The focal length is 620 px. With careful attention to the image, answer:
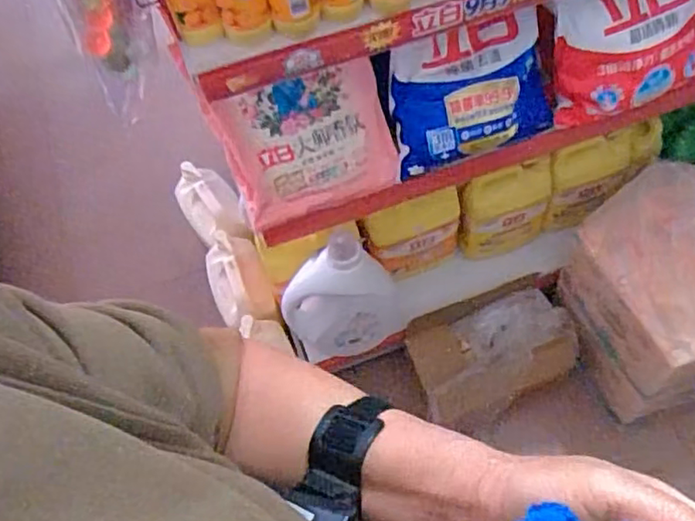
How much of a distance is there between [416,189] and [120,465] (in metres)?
0.795

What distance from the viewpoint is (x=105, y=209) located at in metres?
1.851

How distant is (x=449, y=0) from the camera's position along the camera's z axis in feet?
2.278

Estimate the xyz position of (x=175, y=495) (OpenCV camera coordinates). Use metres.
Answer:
(-0.061, 0.084, 0.226)

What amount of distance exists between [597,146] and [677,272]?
31.7 centimetres

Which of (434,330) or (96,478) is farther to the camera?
(434,330)

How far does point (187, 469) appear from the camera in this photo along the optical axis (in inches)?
9.22

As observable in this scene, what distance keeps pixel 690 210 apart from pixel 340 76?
572 millimetres

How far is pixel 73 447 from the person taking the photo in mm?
211

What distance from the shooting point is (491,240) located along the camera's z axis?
1258 millimetres

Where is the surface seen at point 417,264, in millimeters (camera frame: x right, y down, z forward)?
(146, 9, 1274)

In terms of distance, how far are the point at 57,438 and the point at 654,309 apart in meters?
0.985

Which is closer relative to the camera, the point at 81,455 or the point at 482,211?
the point at 81,455

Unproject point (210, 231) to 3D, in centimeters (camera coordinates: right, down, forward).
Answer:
(-28.6, -6.1, 132.6)

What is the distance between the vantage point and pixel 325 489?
35.3 cm

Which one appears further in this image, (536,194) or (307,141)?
(536,194)

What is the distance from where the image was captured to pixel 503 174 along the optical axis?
1.158m

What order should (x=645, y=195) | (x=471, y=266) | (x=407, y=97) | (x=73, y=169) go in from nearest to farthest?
1. (x=407, y=97)
2. (x=645, y=195)
3. (x=471, y=266)
4. (x=73, y=169)

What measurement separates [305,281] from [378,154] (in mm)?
277

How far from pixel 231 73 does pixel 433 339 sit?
73.5cm

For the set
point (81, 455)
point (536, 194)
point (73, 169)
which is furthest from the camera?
point (73, 169)

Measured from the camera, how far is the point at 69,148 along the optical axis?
1876 mm

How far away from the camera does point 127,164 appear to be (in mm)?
1830
